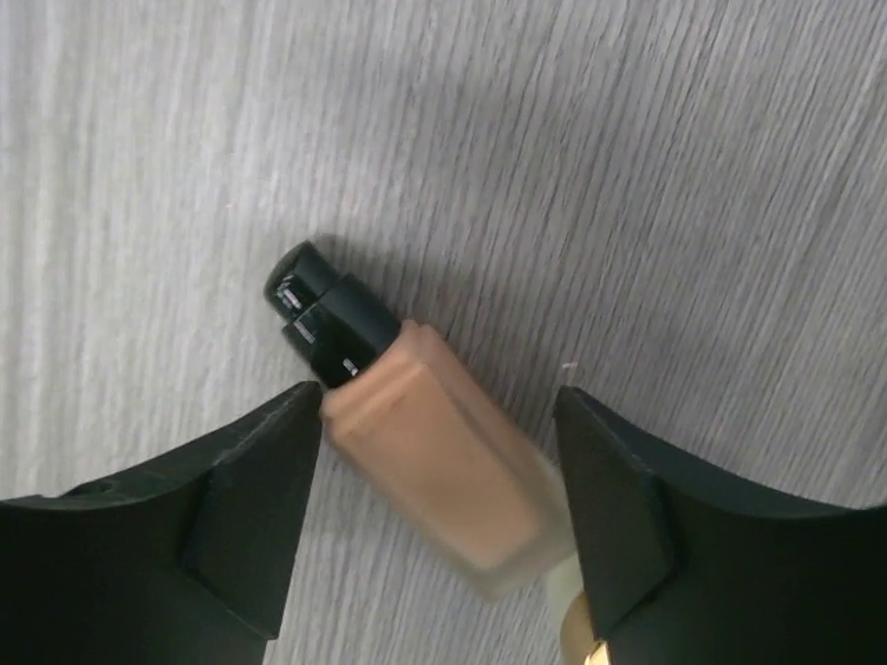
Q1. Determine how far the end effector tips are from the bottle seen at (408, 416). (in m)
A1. 0.031 m

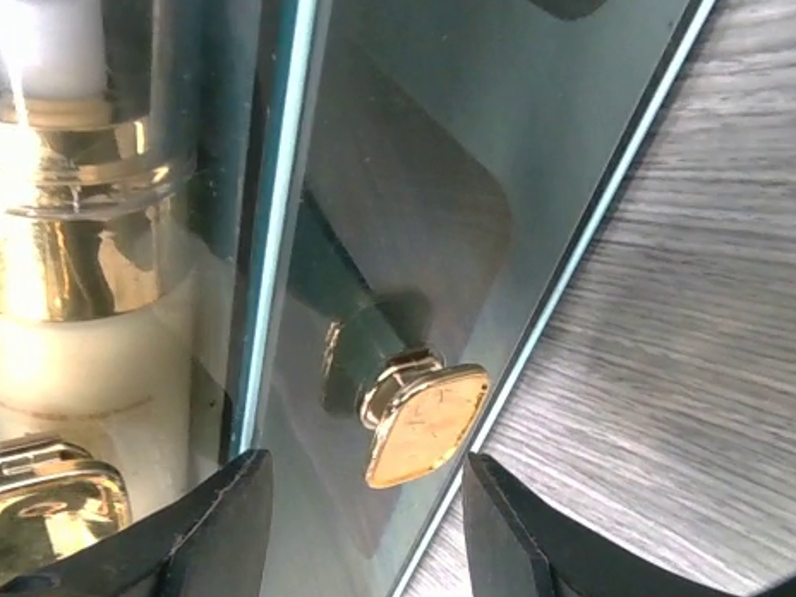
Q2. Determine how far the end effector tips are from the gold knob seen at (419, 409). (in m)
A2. 0.018 m

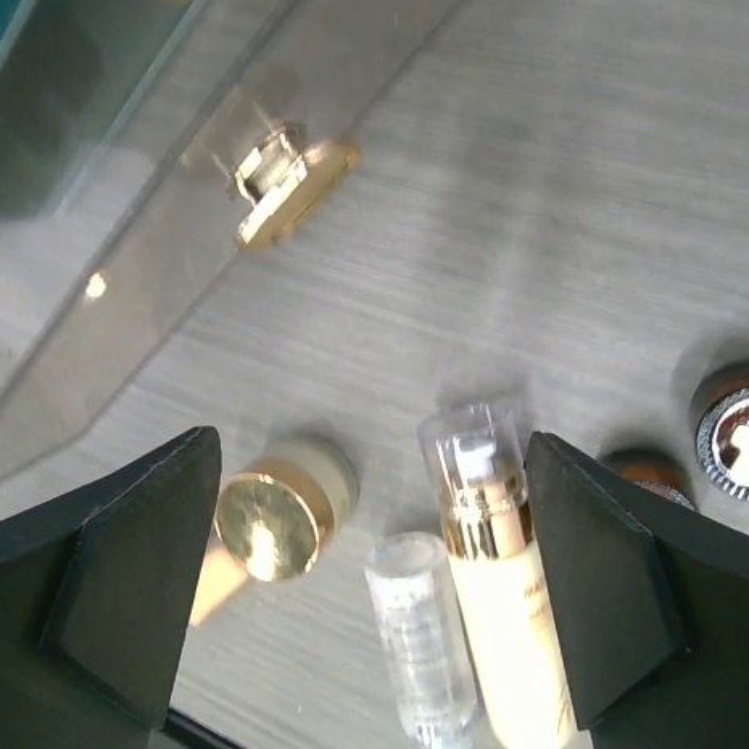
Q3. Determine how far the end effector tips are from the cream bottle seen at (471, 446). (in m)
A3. 0.121 m

